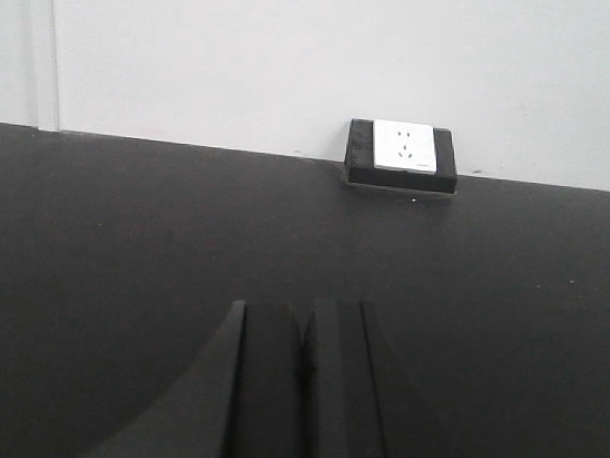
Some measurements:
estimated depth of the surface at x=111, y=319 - 41 cm
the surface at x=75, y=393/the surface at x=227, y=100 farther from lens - the surface at x=227, y=100
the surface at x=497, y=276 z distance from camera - 55 cm
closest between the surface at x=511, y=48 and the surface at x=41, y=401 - the surface at x=41, y=401
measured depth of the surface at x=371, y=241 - 58 cm
